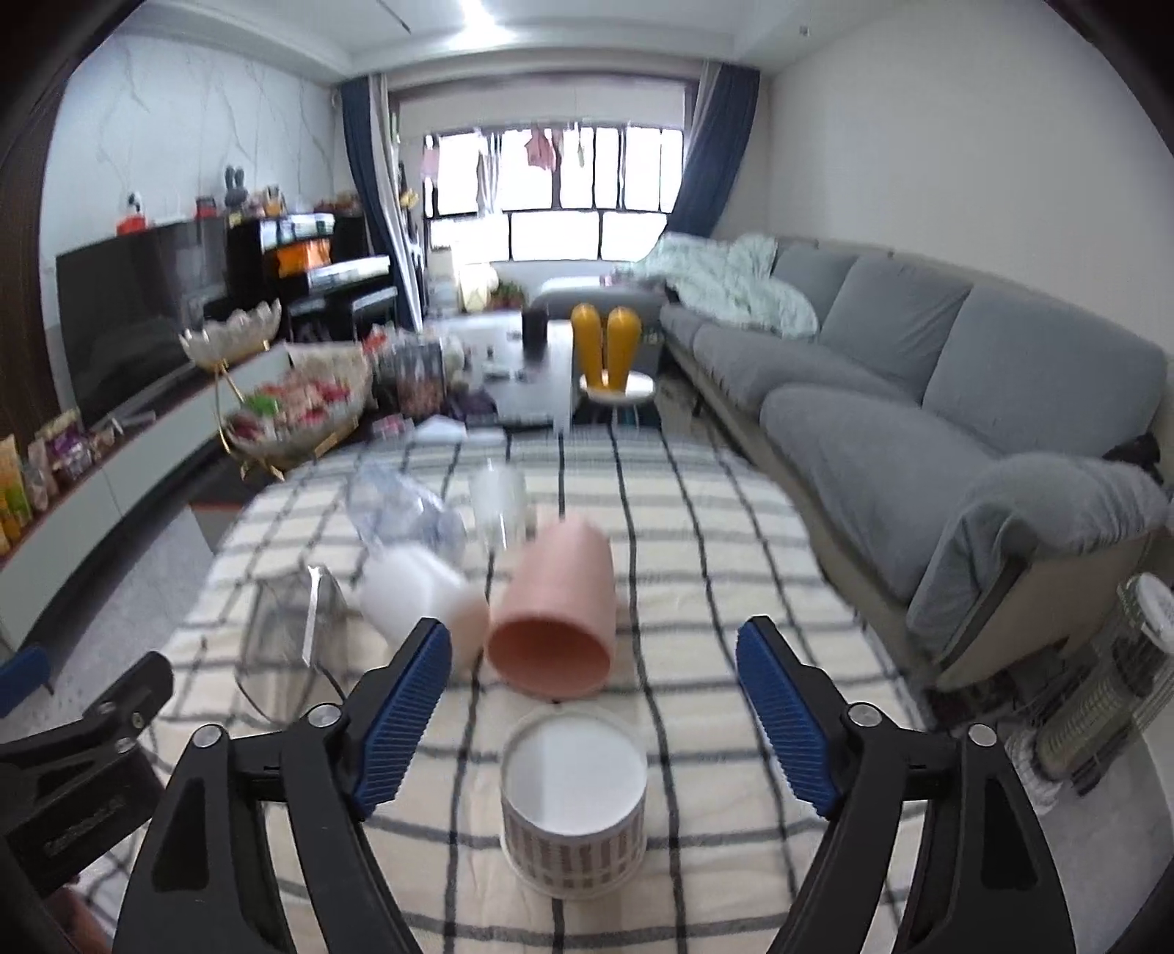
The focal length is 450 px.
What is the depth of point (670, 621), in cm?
31.2
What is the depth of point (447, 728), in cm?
23.2
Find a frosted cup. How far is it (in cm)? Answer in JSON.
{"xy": [501, 503], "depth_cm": 36.4}
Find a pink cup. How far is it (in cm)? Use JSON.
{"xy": [555, 610], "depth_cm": 22.7}
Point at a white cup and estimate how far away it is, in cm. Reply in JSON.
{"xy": [423, 595], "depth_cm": 24.5}
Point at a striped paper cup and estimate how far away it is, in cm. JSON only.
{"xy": [574, 797], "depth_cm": 12.5}
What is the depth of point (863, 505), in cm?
68.3
